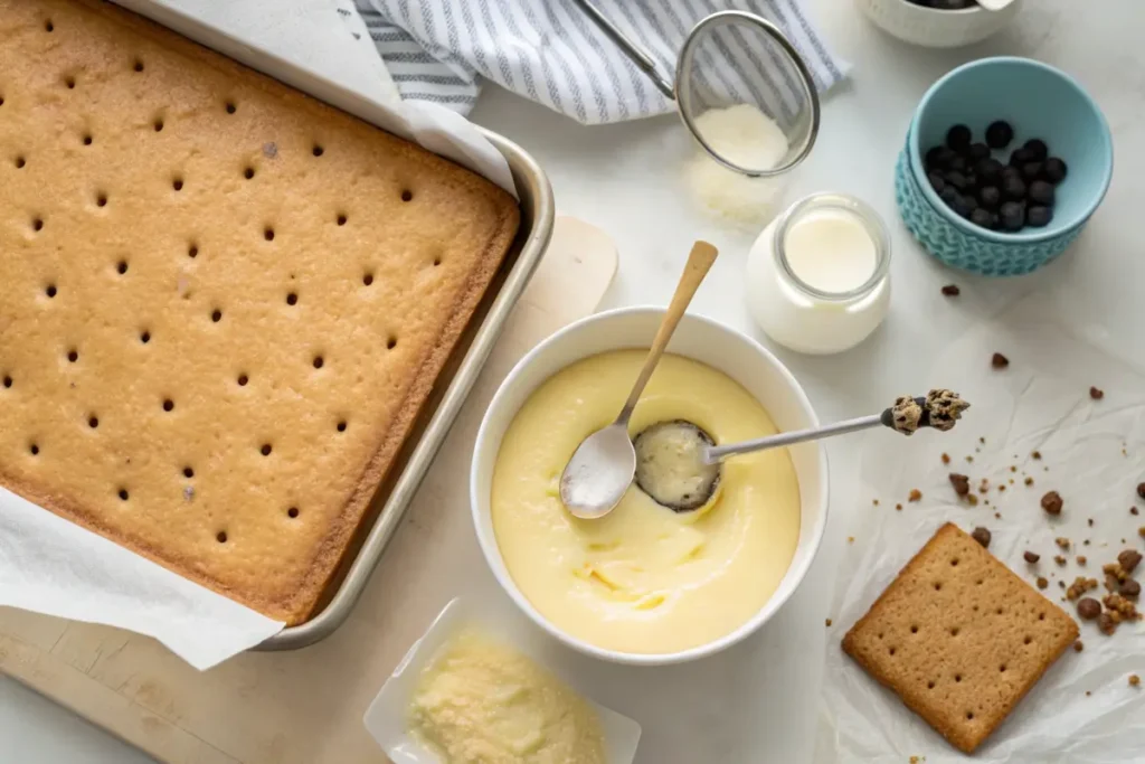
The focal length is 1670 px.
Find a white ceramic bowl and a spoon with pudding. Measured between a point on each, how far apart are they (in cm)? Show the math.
White ceramic bowl: at (689, 345), depth ≈ 68.1 cm
Spoon with pudding: at (701, 459), depth ≈ 67.0 cm
Gap in the image plane ≈ 4.6 cm
Depth gap = 68.1 - 67.0 = 1.1 cm
Straight-line distance = √(gap in the image plane² + depth gap²) = √(4.6² + 1.1²) = 4.7 cm
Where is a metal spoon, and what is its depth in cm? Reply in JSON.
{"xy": [613, 441], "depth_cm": 67.0}
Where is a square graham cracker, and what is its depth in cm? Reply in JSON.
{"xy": [959, 637], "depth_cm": 72.9}
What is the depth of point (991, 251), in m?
0.729
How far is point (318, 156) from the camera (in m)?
0.692
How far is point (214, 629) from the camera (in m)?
0.642
